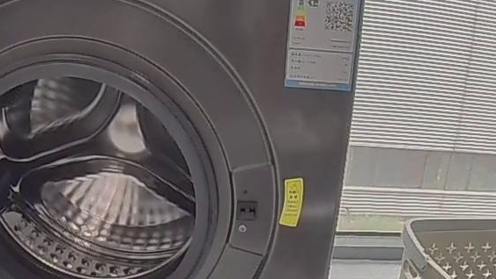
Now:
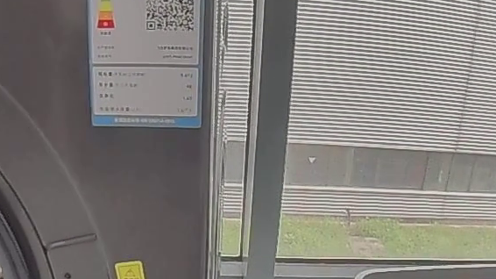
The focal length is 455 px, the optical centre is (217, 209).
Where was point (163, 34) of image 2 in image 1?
[333, 33]
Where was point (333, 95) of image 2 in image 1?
[365, 87]
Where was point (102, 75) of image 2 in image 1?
[294, 55]
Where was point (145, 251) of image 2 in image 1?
[304, 172]
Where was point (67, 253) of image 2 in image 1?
[247, 175]
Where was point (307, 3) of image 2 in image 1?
hidden
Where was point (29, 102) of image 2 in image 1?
[242, 69]
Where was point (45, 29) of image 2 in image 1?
[259, 23]
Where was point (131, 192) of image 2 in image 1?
[303, 131]
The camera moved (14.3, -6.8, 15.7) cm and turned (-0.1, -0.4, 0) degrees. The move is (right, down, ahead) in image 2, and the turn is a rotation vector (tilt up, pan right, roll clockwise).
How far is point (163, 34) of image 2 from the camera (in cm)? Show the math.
Match in image 1: (333, 33)
Lens distortion: too large to triangulate
Estimated depth ≈ 24.6 cm
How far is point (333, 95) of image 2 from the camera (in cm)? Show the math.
Match in image 1: (365, 87)
Lens distortion: too large to triangulate
Estimated depth ≈ 104.0 cm
